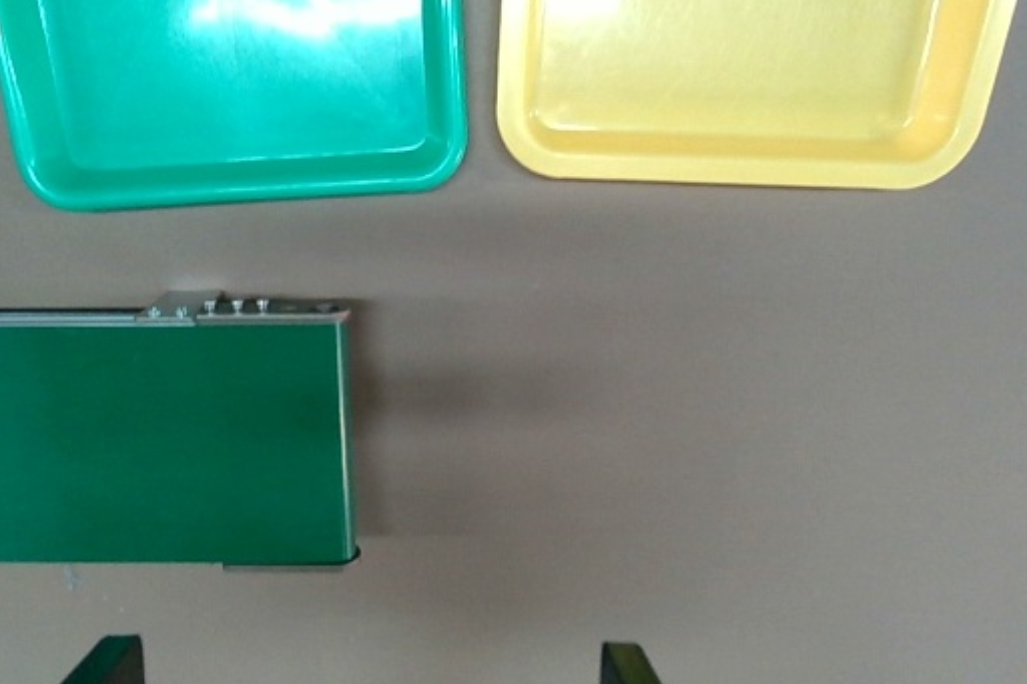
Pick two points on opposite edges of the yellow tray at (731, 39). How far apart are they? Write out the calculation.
Actual size ≈ 26.8 cm
Edges: (500, 41), (1003, 41)
Size in the image = 1003 - 500 = 503 px
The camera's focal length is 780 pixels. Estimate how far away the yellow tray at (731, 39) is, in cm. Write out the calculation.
Depth = focal length · actual size / size in the image = 780 · 26.8 / 503 = 41.6 cm
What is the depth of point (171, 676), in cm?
58.6
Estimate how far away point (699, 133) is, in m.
0.45
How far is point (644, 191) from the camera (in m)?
0.46
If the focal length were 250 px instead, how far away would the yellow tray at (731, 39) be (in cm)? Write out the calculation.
Depth = focal length · actual size / size in the image = 250 · 26.8 / 503 = 13.3 cm
